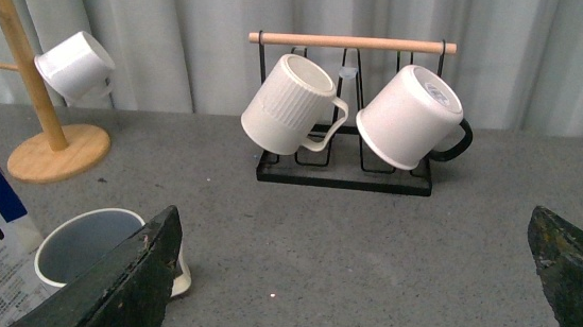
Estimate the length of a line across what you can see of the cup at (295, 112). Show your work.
Real size ~ 11.6 cm
Edges: (270, 151), (324, 71)
Size in pixels = sqrt((324 - 270)**2 + (151 - 71)**2) = 97 px
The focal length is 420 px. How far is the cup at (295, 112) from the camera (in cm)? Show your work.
Distance = focal length * real size / size in pixels = 420 * 11.6 / 97 = 50.2 cm
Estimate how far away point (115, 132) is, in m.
0.66
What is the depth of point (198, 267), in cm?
43.6
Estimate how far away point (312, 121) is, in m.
0.50
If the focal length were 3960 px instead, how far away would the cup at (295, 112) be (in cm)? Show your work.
Distance = focal length * real size / size in pixels = 3960 * 11.6 / 97 = 473.6 cm
